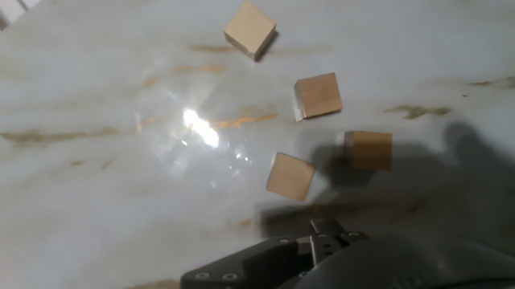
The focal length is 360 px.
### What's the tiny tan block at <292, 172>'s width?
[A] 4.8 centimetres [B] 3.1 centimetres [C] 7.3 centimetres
B

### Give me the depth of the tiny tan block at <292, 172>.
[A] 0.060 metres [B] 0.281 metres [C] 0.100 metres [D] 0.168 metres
B

